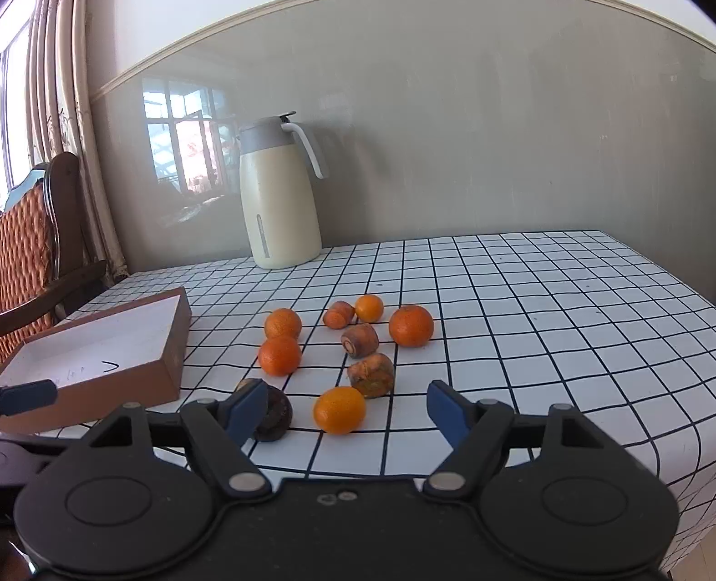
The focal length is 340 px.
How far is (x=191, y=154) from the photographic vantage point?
2.262 feet

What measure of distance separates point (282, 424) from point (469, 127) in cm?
61.4

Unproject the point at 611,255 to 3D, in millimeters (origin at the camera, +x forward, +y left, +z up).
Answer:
(455, -428, 64)

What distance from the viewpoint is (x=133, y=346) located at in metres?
0.391

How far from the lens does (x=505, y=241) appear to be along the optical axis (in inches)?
23.09

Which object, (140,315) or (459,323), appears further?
(140,315)

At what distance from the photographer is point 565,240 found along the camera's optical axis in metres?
0.553

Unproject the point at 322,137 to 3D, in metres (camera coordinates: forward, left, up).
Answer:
(0.638, 0.070, 0.312)

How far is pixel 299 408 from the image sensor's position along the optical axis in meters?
0.260

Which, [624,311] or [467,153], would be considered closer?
[624,311]

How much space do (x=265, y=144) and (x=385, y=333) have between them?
15.49 inches

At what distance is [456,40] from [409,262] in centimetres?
46.7

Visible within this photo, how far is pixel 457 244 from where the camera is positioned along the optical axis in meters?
0.599

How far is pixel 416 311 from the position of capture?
31.5 centimetres

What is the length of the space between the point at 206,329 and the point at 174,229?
0.489m

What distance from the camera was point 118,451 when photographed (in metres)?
0.054
